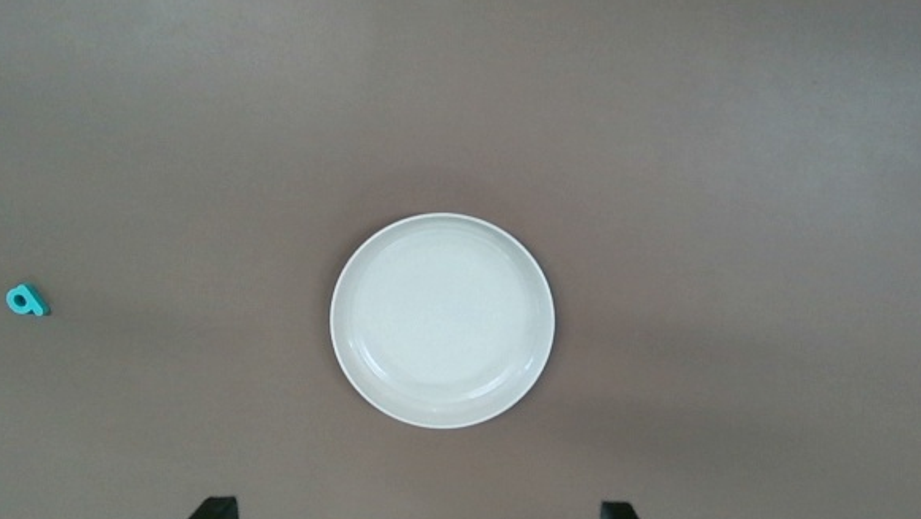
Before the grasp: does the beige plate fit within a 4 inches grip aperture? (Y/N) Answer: N
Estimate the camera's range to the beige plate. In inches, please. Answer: 22.2 inches
